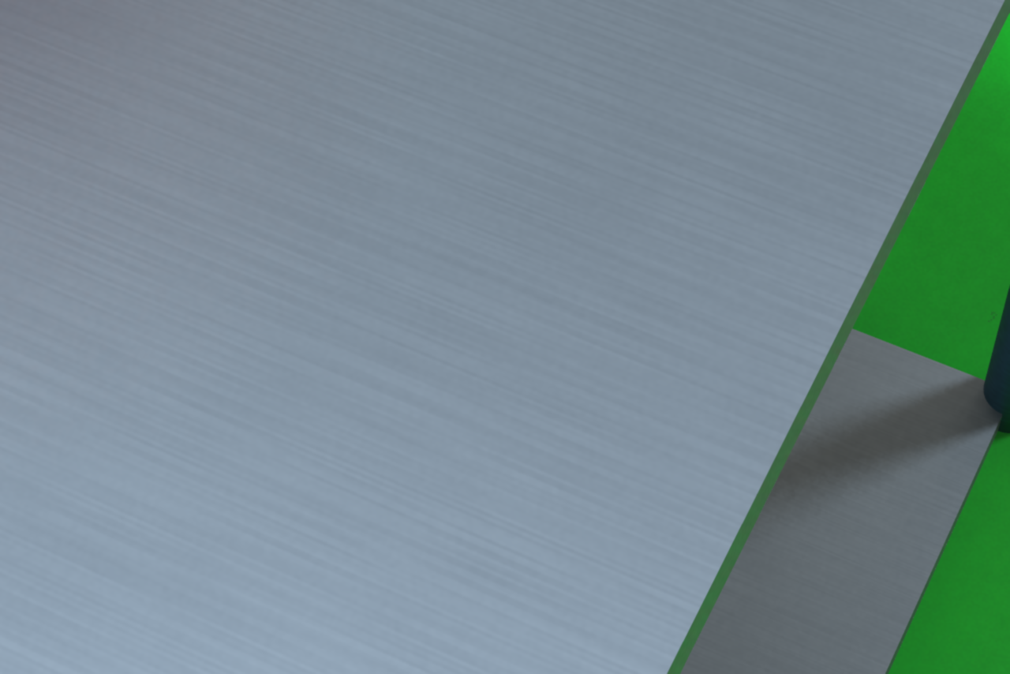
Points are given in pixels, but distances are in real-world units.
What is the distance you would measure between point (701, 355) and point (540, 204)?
26 mm

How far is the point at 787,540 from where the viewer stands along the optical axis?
50.7cm

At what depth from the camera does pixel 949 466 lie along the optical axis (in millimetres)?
515

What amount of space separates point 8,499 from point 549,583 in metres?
0.055

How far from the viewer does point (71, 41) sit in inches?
10.91

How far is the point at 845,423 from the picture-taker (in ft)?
1.709

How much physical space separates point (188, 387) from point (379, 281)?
23 mm

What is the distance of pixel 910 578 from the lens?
19.73 inches

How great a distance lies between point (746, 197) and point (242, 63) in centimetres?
5.9

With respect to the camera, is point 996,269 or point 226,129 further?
point 996,269

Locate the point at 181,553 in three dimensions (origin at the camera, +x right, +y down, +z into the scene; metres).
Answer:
(-0.032, 0.021, 0.242)

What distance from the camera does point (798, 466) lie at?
516mm

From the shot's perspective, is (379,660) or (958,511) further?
(958,511)

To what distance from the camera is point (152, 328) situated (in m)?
0.256

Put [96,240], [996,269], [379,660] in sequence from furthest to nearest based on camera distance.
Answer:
[996,269]
[96,240]
[379,660]

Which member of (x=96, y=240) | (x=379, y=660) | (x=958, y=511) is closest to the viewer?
(x=379, y=660)

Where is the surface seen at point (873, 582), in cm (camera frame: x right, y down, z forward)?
(7.6, 5.0, 50.1)

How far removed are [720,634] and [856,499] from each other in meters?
0.042

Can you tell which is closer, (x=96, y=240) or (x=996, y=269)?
(x=96, y=240)

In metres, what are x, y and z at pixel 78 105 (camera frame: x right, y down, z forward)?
(-0.047, -0.026, 0.272)

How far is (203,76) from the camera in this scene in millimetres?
274

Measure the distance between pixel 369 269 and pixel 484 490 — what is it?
0.097 feet

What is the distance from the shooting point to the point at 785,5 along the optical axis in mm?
276
